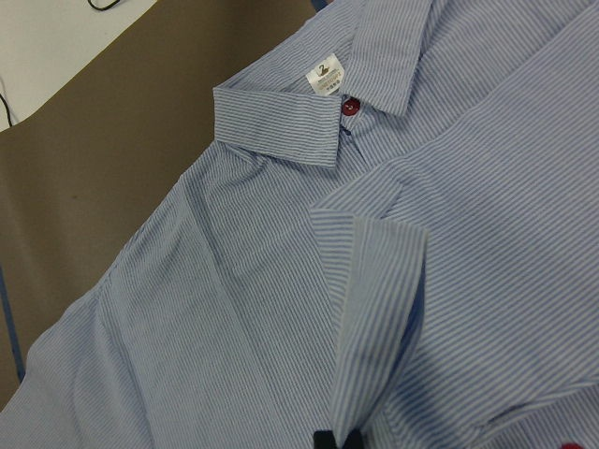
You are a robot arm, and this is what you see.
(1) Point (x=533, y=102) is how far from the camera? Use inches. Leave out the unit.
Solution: 10.0
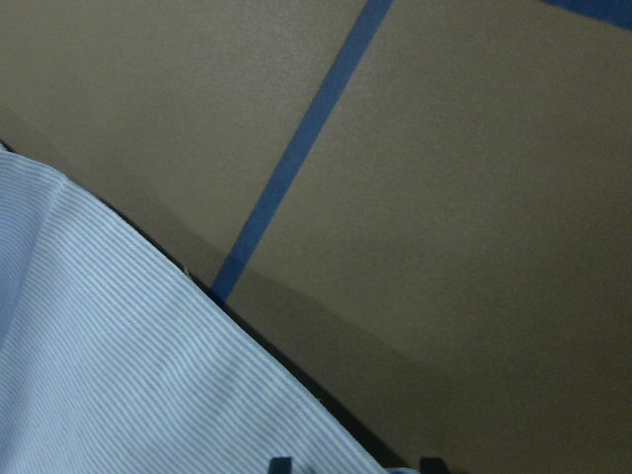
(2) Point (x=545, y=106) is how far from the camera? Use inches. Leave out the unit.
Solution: 6.2
